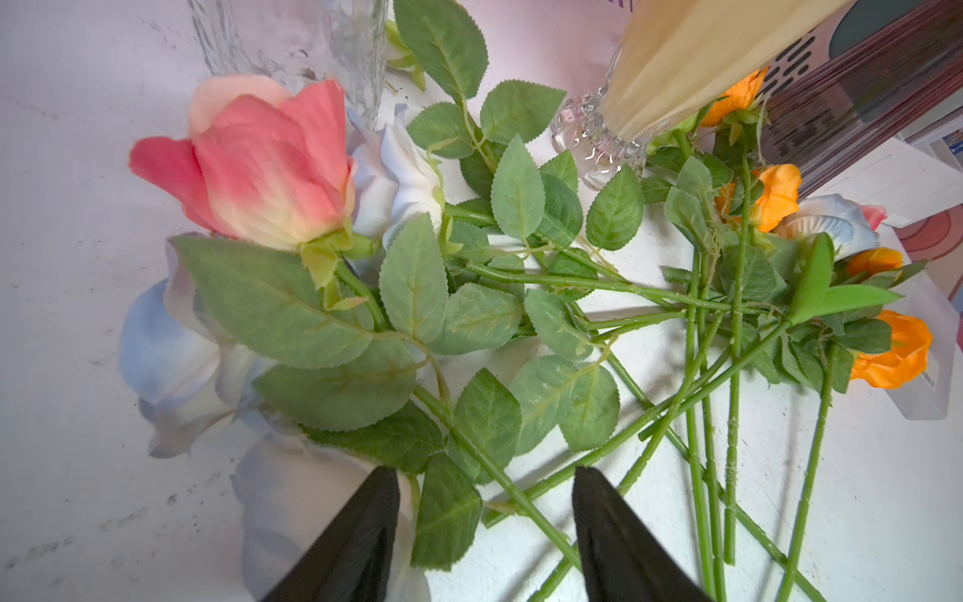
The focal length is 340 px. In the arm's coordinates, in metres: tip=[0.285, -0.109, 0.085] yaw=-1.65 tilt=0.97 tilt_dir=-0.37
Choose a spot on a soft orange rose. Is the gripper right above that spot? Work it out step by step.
Soft orange rose: at (777, 203)
Going straight down, the gripper lands at: (452, 482)
Offset right in the picture ≈ 0.298 m
Offset up in the picture ≈ 0.202 m
Picture right, in the arm's axes = (cos(yaw), sin(yaw)) = (cos(-1.65), sin(-1.65)) = (-0.079, -0.997)
Picture up, in the arm's axes = (-sin(yaw), cos(yaw)) = (0.997, -0.079)
Move = offset right × picture right + offset up × picture up = 0.298 × (-0.079, -0.997) + 0.202 × (0.997, -0.079) = (0.178, -0.313) m
Target = tip + move = (0.285, -0.109) + (0.178, -0.313) = (0.463, -0.422) m
Length of the move = √(0.178² + (-0.313)²) = 0.360 m
Lined up (within 0.02 m)? 0.360 ≥ 0.02, so no
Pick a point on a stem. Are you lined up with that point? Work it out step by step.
Stem: at (827, 372)
Going straight down, the gripper lands at: (452, 482)
Offset right in the picture ≈ 0.328 m
Offset up in the picture ≈ 0.068 m
Picture right, in the arm's axes = (cos(yaw), sin(yaw)) = (cos(-1.65), sin(-1.65)) = (-0.079, -0.997)
Picture up, in the arm's axes = (-sin(yaw), cos(yaw)) = (0.997, -0.079)
Move = offset right × picture right + offset up × picture up = 0.328 × (-0.079, -0.997) + 0.068 × (0.997, -0.079) = (0.042, -0.332) m
Target = tip + move = (0.285, -0.109) + (0.042, -0.332) = (0.327, -0.441) m
Length of the move = √(0.042² + (-0.332)²) = 0.335 m
Lined up (within 0.02 m)? 0.335 ≥ 0.02, so no
